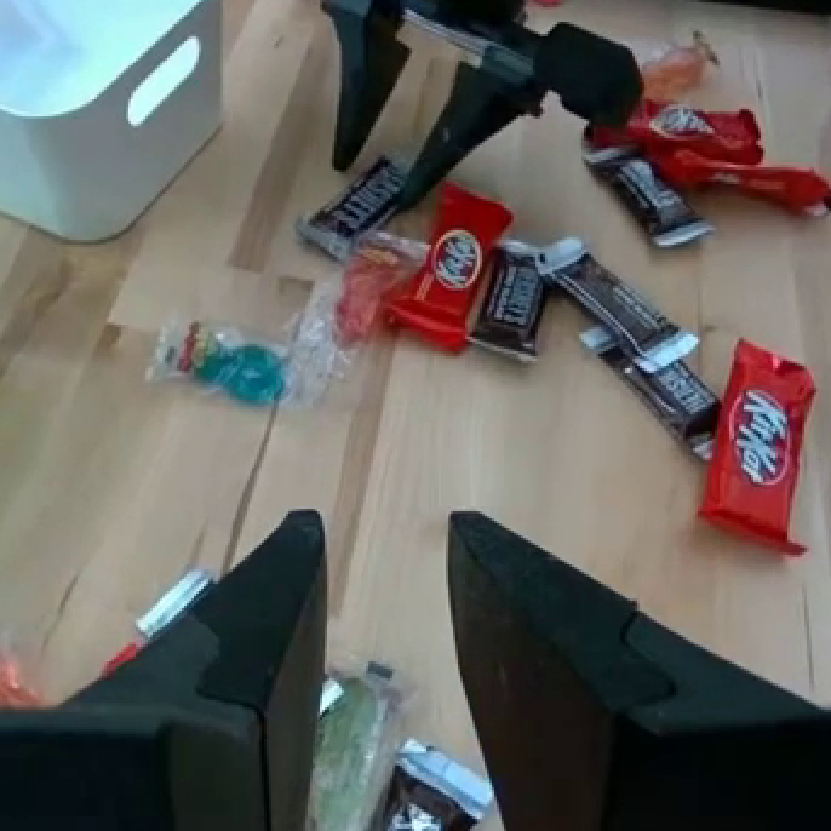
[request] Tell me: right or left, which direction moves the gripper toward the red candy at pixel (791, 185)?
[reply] Right.
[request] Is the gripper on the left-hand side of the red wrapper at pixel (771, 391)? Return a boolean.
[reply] True
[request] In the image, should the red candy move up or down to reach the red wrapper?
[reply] Down.
